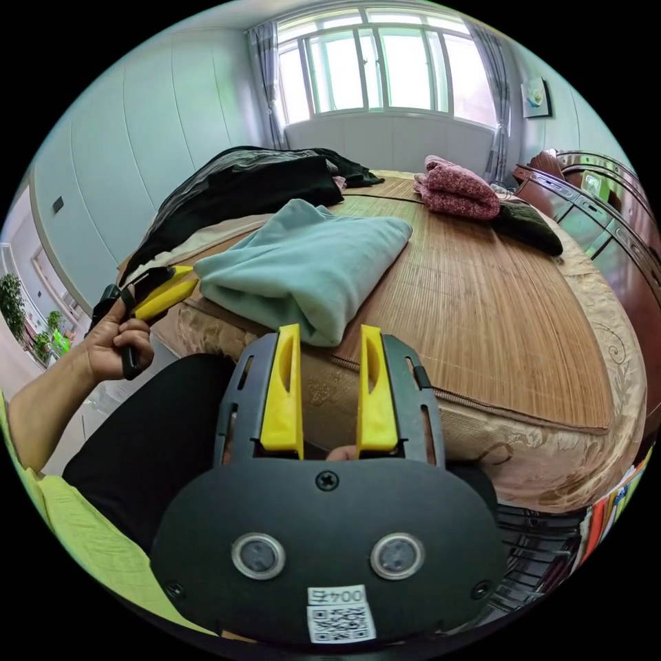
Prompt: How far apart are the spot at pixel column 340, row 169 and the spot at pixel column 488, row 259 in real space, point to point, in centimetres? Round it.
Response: approximately 94 centimetres

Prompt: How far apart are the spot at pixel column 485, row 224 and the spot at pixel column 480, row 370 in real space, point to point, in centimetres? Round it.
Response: approximately 77 centimetres

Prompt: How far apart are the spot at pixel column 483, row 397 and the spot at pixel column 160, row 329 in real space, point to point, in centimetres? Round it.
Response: approximately 80 centimetres

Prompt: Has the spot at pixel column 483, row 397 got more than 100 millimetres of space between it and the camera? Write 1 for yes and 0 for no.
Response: 1

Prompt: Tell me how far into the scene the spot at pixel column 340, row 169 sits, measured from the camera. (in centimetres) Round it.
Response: approximately 84 centimetres

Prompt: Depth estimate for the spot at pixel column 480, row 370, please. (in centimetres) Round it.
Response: approximately 22 centimetres

